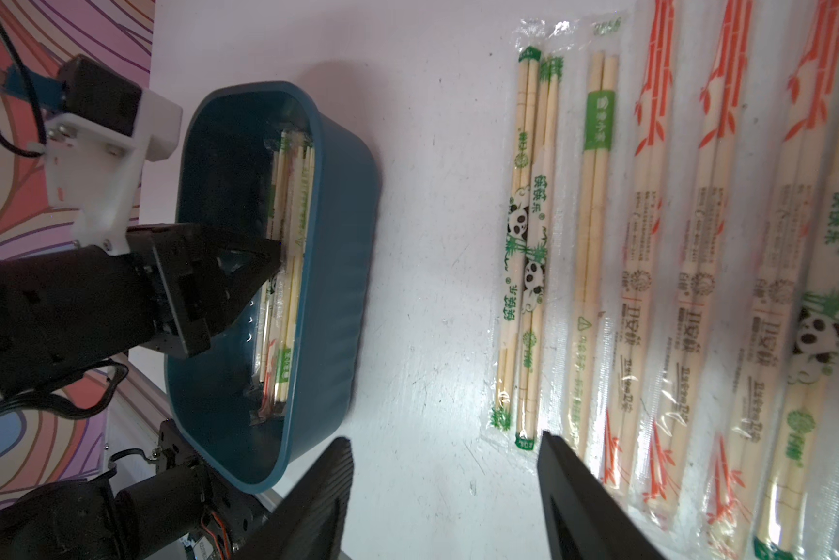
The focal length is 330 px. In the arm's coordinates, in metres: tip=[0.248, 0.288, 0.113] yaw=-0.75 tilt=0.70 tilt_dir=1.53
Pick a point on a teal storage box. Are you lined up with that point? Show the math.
Teal storage box: pixel (240, 118)
Going straight down, the gripper lands at: (540, 376)
Error right in the image: about -0.216 m
Error up in the image: about 0.164 m
Image right, in the arm's axes = (cos(yaw), sin(yaw)) = (cos(-0.75), sin(-0.75)) = (0.732, -0.682)
Image up, in the arm's axes = (-sin(yaw), cos(yaw)) = (0.682, 0.732)
Move = error right * image right + error up * image up = -0.216 * (0.732, -0.682) + 0.164 * (0.682, 0.732) = (-0.046, 0.267) m
Goal = tip + move = (0.248, 0.288) + (-0.046, 0.267) = (0.202, 0.555) m
Distance to move = sqrt((-0.046)^2 + 0.267^2) = 0.271 m
Lined up (within 0.02 m)? 0.271 >= 0.02, so no
